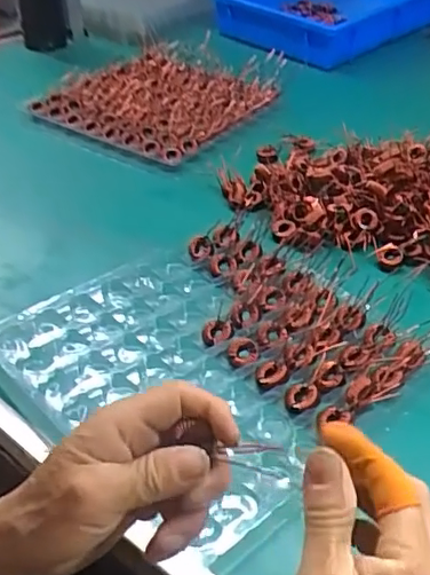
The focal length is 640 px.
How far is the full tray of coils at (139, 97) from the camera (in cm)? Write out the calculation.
Endpoints: (29, 111), (279, 91)
Actual size: about 34.8 cm
Size in the image = sqrt((279 - 29)^2 + (111 - 91)^2) = 251 px
Depth = focal length * actual size / size in the image = 640 * 34.8 / 251 = 88.7 cm
